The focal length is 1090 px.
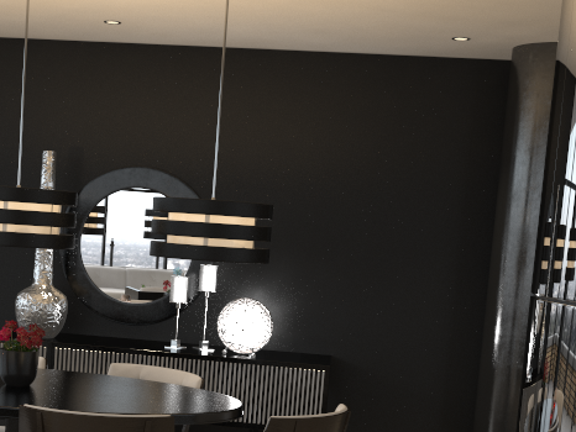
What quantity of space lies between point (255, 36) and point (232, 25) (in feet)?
1.16

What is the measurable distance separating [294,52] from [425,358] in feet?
7.13

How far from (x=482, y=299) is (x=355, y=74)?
5.49ft

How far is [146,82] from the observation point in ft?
24.2

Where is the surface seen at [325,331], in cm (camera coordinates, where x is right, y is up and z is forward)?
(25, -77, 728)

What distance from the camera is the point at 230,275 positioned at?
24.0ft

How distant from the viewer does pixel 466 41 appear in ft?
22.0

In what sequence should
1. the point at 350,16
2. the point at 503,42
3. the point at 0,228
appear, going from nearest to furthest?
the point at 0,228
the point at 350,16
the point at 503,42

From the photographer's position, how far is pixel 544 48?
21.6 ft

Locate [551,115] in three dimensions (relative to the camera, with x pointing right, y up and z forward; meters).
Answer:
(0.44, 0.16, 1.94)

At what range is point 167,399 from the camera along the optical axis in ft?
16.0

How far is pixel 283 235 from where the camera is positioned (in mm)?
7308

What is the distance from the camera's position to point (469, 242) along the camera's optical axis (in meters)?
7.25

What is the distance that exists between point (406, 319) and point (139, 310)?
1778mm

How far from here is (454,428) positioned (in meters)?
7.23

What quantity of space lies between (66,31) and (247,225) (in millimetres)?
2864

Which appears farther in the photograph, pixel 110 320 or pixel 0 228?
pixel 110 320

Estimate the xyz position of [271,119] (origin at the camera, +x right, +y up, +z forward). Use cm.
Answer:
(-12, 63, 732)

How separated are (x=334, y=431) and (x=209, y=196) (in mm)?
2947

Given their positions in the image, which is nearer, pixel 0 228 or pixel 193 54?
pixel 0 228

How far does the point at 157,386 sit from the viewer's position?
17.1 ft

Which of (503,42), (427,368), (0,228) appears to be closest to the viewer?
(0,228)

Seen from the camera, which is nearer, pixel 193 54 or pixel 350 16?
pixel 350 16
